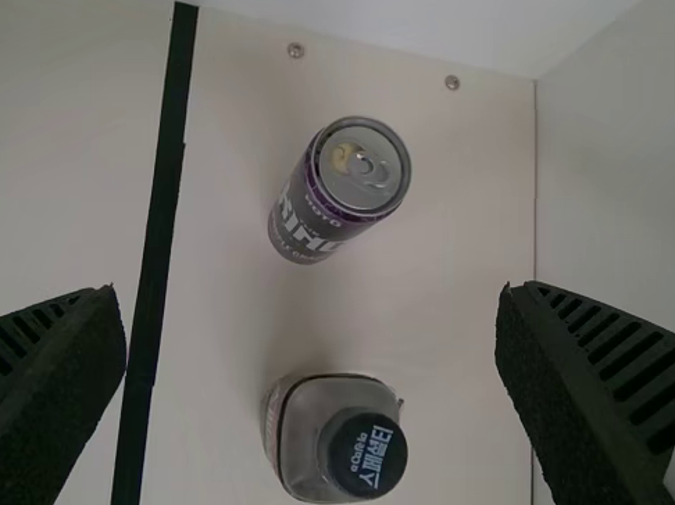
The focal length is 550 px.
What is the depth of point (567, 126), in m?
0.46
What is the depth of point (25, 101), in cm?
38.4
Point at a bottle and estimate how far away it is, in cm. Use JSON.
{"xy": [335, 441], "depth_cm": 24.4}
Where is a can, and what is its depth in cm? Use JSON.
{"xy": [350, 181], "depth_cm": 28.1}
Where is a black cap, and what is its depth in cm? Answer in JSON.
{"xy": [368, 444], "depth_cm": 24.7}
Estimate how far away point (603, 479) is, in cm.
7.0
